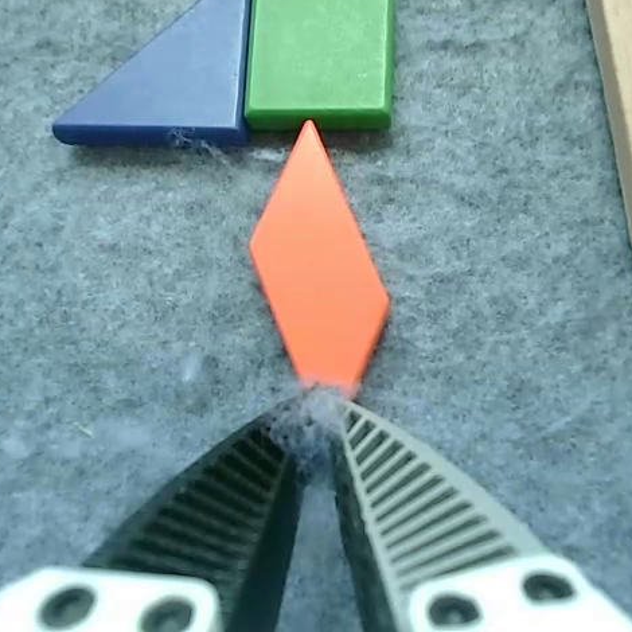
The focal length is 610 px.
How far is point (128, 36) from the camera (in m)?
0.156
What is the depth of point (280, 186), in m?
0.137
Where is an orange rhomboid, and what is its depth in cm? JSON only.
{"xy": [319, 276], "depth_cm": 13.3}
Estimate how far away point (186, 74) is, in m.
0.145
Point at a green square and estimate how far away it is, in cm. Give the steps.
Position in the image: (322, 54)
Edges: (248, 58), (393, 58)
Size in the image = 393 - 248 = 145 px
Real size ≈ 3.4 cm
Distance = focal length × real size / size in the image = 610 × 3.4 / 145 = 14.3 cm
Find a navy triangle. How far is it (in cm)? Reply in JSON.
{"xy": [180, 89], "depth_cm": 14.4}
